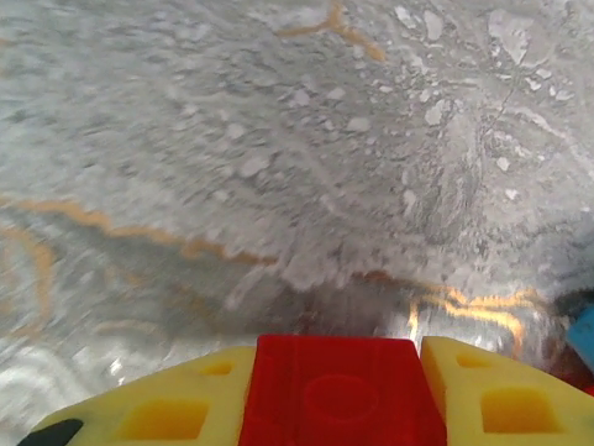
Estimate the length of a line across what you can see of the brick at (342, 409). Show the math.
Physical span ~ 2.8 cm
Endpoints: (245, 409), (436, 409)
Span in the image = 436 - 245 = 191 px
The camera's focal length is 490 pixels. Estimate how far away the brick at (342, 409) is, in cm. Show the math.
Depth = focal length * physical span / span in the image = 490 * 2.8 / 191 = 7.2 cm
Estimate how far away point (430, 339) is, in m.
0.089
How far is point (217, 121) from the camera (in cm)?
9.6
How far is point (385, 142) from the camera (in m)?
0.099
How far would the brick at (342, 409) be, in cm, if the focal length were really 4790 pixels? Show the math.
Depth = focal length * physical span / span in the image = 4790 * 2.8 / 191 = 70.2 cm
